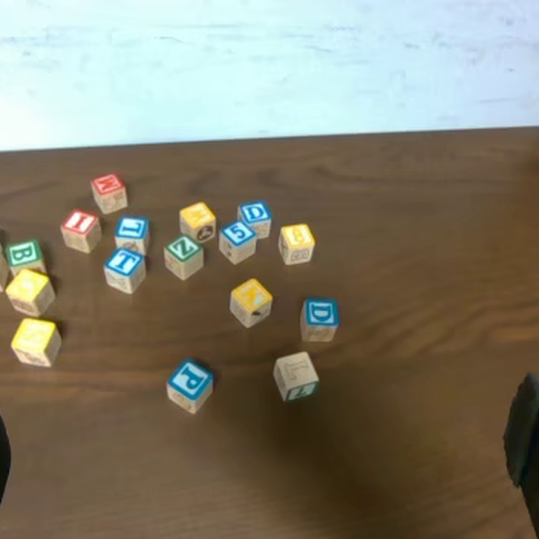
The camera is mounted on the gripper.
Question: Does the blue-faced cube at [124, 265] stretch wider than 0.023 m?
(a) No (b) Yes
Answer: (b)

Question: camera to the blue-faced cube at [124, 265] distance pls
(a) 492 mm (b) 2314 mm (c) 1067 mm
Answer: (a)

